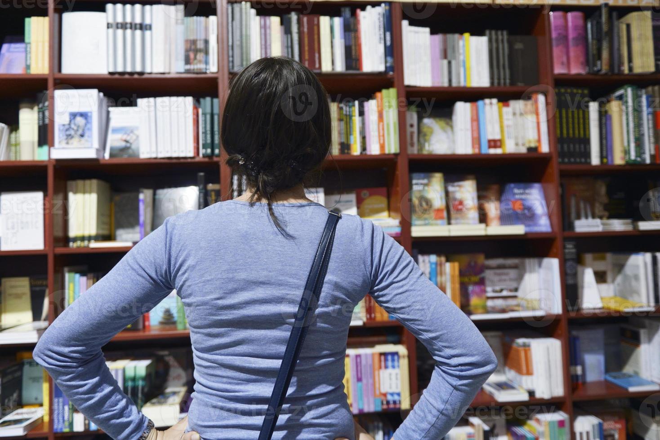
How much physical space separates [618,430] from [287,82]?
2462 mm

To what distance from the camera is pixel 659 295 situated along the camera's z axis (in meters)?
1.98

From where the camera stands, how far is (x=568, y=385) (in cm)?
189

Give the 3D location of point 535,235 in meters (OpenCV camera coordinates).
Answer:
(1.04, 0.08, 1.94)

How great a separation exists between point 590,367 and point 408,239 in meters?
1.28

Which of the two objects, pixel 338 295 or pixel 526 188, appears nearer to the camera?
pixel 338 295

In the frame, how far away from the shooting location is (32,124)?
185cm

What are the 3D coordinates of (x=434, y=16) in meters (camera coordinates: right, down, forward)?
(0.57, -1.12, 2.11)

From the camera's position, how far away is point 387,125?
1858 millimetres

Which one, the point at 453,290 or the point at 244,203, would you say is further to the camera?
the point at 453,290

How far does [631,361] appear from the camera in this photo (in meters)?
2.11

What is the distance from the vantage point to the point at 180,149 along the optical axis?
1814mm

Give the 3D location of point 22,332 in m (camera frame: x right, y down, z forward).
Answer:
(-1.36, 0.50, 1.69)

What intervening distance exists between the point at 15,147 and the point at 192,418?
1.88 meters

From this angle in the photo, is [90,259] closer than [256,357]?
No

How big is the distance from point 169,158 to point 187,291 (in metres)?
1.32

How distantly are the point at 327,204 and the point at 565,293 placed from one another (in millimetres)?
1295

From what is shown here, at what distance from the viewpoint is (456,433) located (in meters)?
1.87

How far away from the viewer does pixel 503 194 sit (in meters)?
2.11

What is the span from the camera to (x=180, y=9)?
182 centimetres

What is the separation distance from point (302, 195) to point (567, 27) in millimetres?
2063
